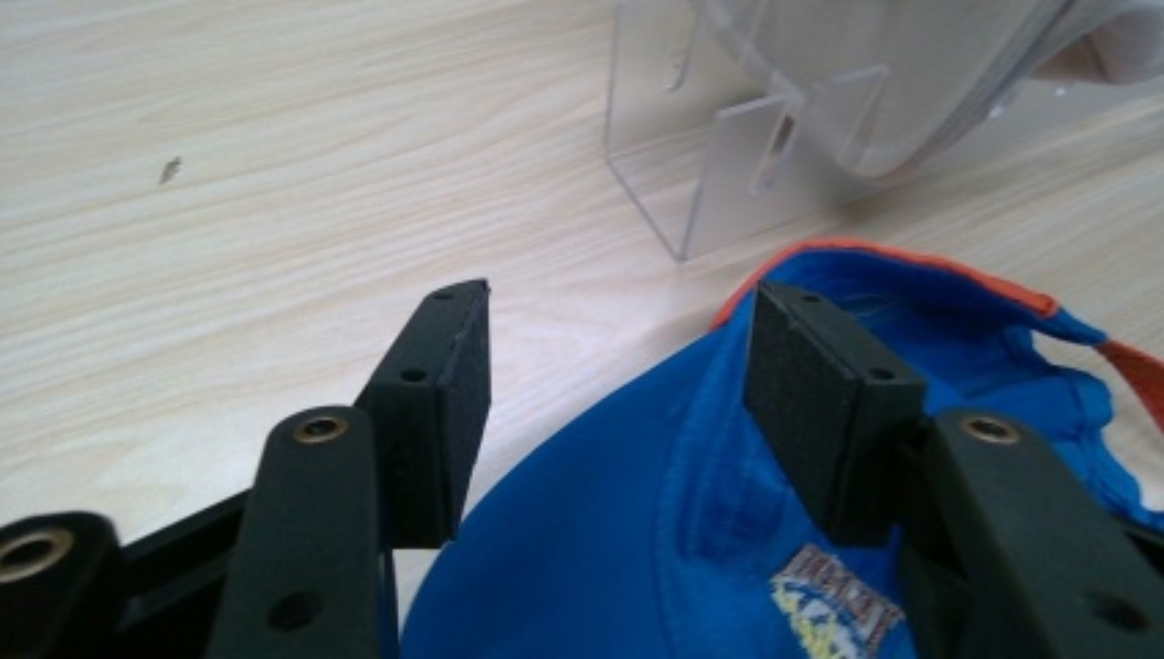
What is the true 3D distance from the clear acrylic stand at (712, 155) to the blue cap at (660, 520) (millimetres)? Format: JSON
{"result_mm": 107}
